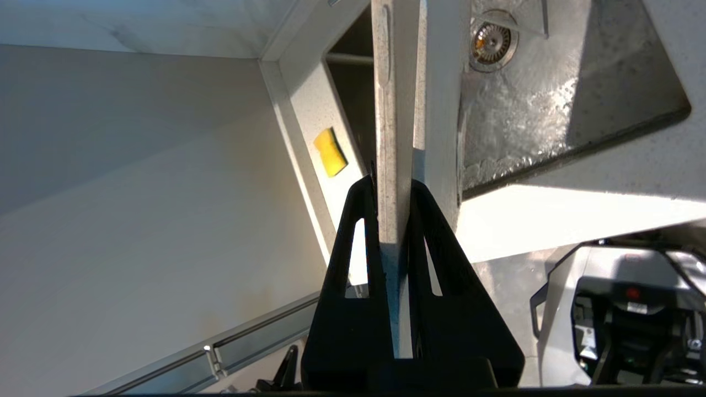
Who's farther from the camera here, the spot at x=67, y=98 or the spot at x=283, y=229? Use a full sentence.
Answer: Between the spot at x=67, y=98 and the spot at x=283, y=229, the more distant from the lens is the spot at x=283, y=229.
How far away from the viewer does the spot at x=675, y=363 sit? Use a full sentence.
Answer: Along the camera's viewing axis, the spot at x=675, y=363 is 90.7 cm out.
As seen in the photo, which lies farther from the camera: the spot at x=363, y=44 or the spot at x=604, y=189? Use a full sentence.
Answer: Measured from the camera, the farther of the spot at x=363, y=44 and the spot at x=604, y=189 is the spot at x=363, y=44.
